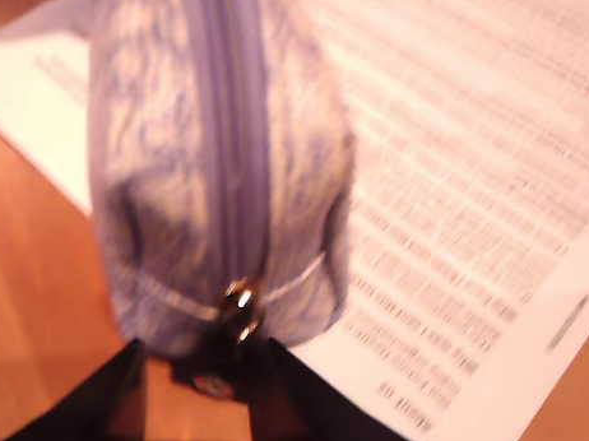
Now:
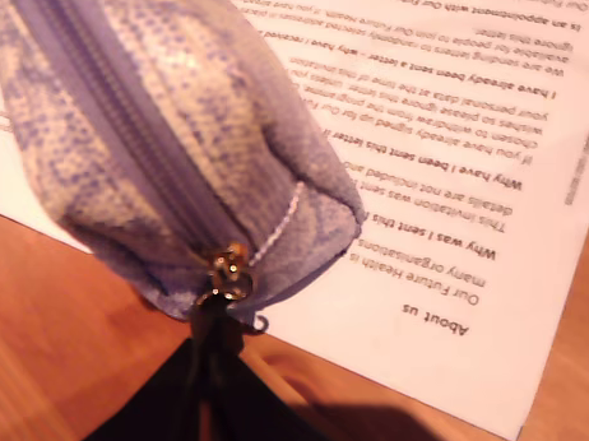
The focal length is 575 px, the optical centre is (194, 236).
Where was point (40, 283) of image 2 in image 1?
[51, 229]
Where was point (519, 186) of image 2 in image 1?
[514, 317]
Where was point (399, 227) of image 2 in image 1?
[399, 310]
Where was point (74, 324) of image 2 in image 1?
[72, 279]
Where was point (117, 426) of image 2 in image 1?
on the gripper
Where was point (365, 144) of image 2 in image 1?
[393, 226]
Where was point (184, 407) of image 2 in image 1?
on the gripper
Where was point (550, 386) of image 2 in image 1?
out of view
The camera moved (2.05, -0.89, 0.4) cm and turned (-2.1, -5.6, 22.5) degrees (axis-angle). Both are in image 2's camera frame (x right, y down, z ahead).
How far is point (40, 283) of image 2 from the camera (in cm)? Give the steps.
Same point in image 1: (51, 229)
Lens distortion: small
Corrected for the turn = (51, 229) rotated by (2.1, 5.6, -22.5) degrees = (112, 252)
Disparity in x = 112 − 40 = 72 px
Pixels from centre = 112 − 194 = -82 px
Depth = (focal length × move right − pixels from centre × move ahead) ÷ disparity = (575 × 2.05 − (-82) × 0.4) ÷ 72 = (1178.75 − (-32.8)) ÷ 72 = 1211.55 ÷ 72 = 16.8 cm
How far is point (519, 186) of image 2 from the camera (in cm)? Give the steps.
Same point in image 1: (514, 317)
Lens distortion: small
Corrected for the turn = (514, 317) rotated by (2.1, 5.6, -22.5) degrees = (594, 153)
Disparity in x = 594 − 519 = 75 px
Pixels from centre = 594 − 194 = 400 px
Depth = (focal length × move right − pixels from centre × move ahead) ÷ disparity = (575 × 2.05 − 400 × 0.4) ÷ 75 = (1178.75 − 160) ÷ 75 = 1018.75 ÷ 75 = 13.6 cm
